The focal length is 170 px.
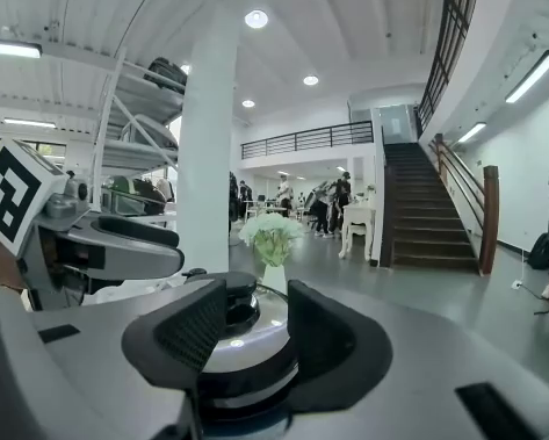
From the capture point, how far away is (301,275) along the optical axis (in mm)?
2162

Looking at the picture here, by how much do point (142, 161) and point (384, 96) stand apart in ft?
25.27

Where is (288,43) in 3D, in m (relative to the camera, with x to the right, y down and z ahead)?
(0.597, -5.623, 4.042)

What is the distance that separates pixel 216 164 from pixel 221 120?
289 mm

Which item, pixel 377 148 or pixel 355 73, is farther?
pixel 355 73

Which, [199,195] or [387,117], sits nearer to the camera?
[199,195]

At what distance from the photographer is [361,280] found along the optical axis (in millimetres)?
1912

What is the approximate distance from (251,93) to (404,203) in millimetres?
7073

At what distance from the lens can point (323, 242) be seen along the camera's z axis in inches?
141.86

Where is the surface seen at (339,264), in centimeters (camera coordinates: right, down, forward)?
(91.0, 62.7, 242.6)

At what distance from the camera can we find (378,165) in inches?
81.38

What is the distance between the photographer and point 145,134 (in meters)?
0.78

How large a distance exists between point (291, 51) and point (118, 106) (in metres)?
6.53

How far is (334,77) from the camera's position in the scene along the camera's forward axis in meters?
5.45

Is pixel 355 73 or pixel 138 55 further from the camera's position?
pixel 355 73

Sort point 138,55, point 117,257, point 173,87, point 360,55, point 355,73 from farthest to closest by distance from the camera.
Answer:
point 355,73 > point 360,55 > point 138,55 > point 173,87 > point 117,257

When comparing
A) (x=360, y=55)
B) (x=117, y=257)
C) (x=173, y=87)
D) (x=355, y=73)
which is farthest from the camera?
(x=355, y=73)

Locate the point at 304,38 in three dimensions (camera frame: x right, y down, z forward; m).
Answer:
(1.113, -5.610, 3.839)

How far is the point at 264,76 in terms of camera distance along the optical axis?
5.56m

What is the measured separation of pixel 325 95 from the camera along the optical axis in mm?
6057

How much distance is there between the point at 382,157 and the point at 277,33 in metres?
5.21

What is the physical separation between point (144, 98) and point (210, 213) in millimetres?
983

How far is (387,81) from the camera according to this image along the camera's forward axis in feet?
14.89
